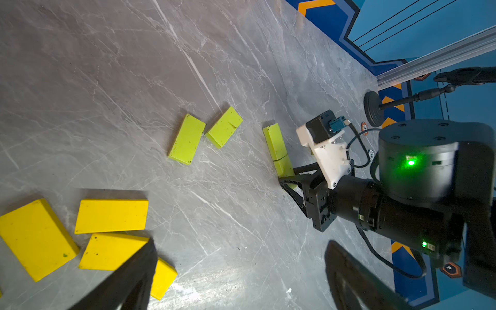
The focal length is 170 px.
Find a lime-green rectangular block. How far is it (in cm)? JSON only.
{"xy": [272, 133], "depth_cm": 31.7}
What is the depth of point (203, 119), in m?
0.263
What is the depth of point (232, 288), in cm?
25.6
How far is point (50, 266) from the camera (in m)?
0.153
